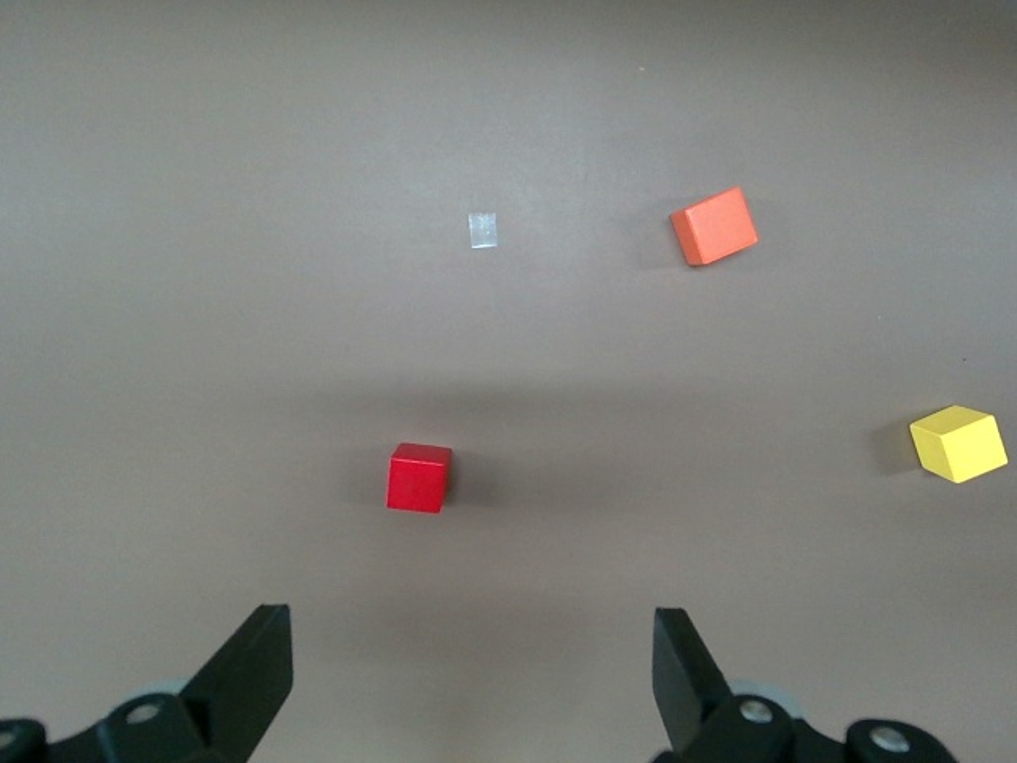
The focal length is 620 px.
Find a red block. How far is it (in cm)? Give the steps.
Pixel: (421, 479)
Opposite edges: (414, 510), (422, 446)
Size in the image = √((422 − 414)² + (510 − 446)²) = 64 px
Physical size ≈ 5.9 cm
Distance = focal length × physical size ÷ size in the image = 620 × 5.9 ÷ 64 = 57.2 cm
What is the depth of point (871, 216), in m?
0.553
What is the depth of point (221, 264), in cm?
55.8
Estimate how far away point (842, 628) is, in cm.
62.9
